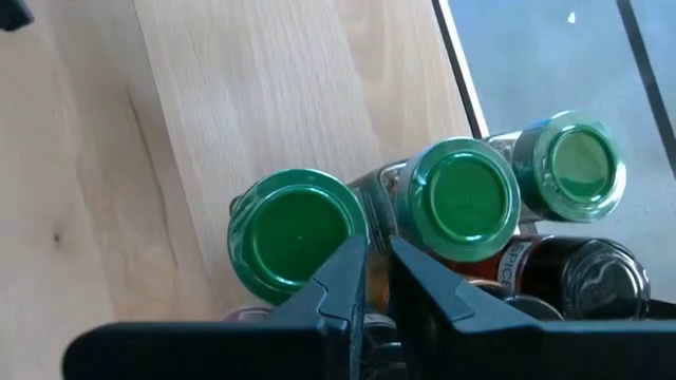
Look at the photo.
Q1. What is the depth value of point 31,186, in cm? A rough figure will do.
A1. 22cm.

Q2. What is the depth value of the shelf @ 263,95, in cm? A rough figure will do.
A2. 21cm.

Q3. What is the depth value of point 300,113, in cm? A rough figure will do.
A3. 22cm.

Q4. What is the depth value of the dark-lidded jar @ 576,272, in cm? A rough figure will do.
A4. 13cm.

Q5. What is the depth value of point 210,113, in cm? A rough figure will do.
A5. 21cm.

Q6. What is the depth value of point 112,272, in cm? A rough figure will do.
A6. 23cm.

